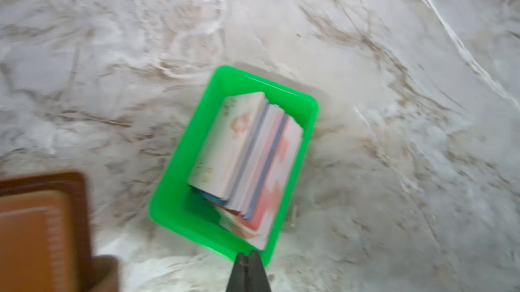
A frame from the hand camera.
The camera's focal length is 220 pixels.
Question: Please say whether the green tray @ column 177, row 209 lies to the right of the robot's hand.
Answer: no

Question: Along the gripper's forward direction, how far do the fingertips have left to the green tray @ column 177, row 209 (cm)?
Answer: around 8.2 centimetres

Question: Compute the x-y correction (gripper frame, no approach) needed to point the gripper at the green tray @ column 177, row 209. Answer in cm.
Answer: left 5.8 centimetres, then down 4.8 centimetres

